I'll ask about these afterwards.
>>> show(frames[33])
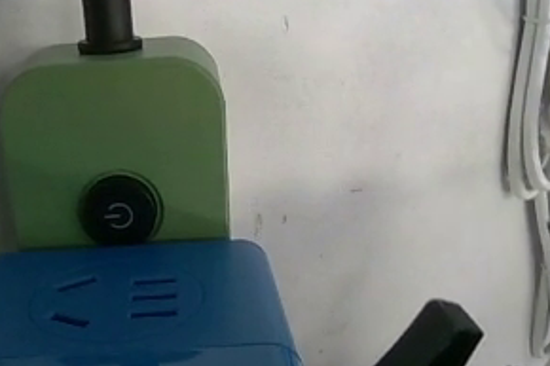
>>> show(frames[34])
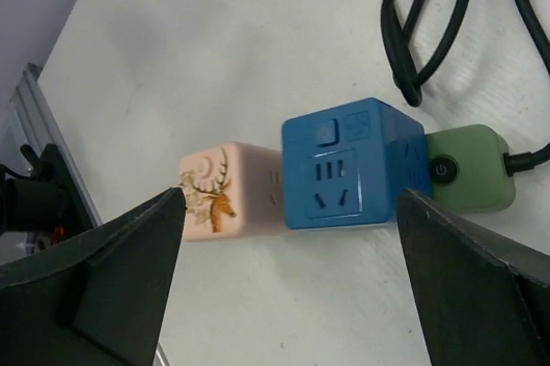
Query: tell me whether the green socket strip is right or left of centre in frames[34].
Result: right
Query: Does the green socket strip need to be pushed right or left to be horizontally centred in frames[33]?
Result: right
